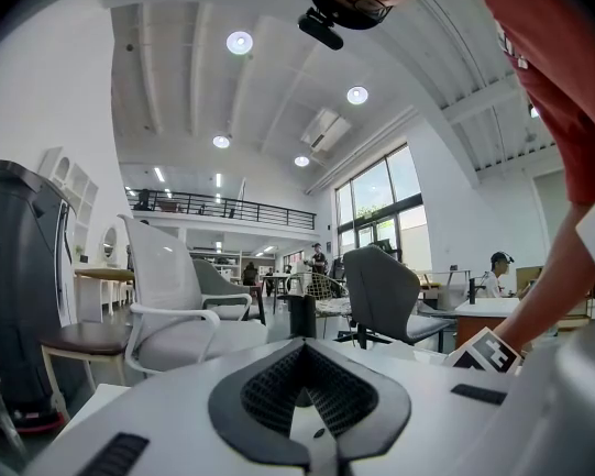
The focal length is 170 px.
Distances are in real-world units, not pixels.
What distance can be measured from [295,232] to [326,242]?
1327 millimetres

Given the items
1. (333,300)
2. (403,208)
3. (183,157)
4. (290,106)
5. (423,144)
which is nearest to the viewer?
(333,300)

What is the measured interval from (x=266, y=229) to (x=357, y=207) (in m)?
3.466

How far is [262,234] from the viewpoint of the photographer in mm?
6220

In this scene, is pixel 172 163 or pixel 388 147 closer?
pixel 388 147

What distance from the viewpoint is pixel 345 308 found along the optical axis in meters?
1.019

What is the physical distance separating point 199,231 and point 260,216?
2367 millimetres

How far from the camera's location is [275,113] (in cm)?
496.9

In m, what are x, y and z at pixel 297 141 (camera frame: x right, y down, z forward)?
(-0.009, -3.735, 5.999)

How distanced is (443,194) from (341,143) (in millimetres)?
3996

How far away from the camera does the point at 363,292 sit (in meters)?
0.739

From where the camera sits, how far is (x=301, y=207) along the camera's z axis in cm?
738.8

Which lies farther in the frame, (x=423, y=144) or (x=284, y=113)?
(x=284, y=113)

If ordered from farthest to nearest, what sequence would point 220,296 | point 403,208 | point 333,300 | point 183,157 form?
point 183,157
point 403,208
point 333,300
point 220,296

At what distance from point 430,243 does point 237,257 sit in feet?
19.061

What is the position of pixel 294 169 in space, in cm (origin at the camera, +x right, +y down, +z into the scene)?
(-15.1, -306.0, 723.1)

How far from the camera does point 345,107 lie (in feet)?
13.987

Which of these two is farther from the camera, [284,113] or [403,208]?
[284,113]

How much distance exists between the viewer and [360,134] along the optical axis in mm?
4852

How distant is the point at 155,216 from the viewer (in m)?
4.541

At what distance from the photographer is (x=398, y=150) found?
163.99 inches

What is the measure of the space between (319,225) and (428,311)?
208.72 inches

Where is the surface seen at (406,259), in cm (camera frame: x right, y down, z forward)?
(287.5, 53.2, 387.3)
